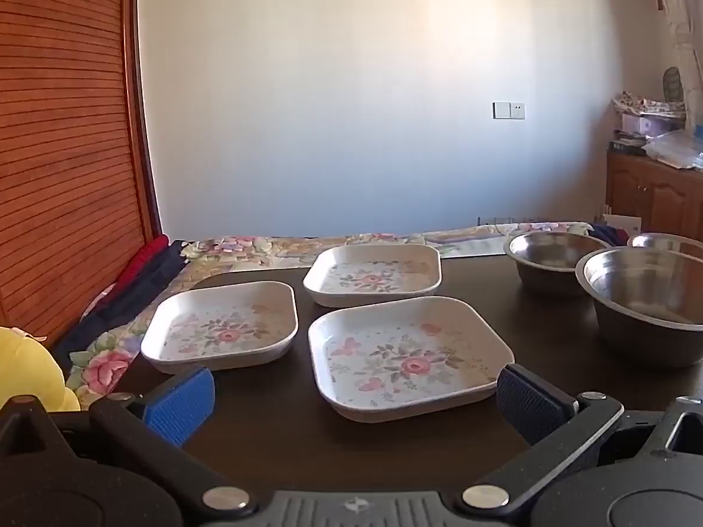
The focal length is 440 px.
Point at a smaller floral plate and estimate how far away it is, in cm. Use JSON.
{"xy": [421, 354], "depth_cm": 34.5}
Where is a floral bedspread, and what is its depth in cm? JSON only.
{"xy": [100, 368], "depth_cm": 69.4}
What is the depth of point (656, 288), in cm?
34.6
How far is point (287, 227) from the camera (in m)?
2.246
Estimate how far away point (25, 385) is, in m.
0.493
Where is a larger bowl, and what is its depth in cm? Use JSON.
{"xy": [661, 304], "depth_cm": 34.4}
